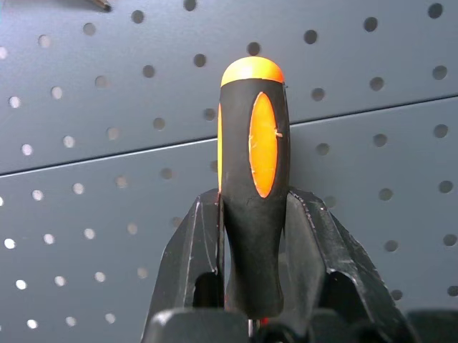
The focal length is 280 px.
length the long screwdriver located at column 254, row 172 please
Report lengths in cm. Roughly is fine. Reply in plain English.
Answer:
I'd say 8 cm.
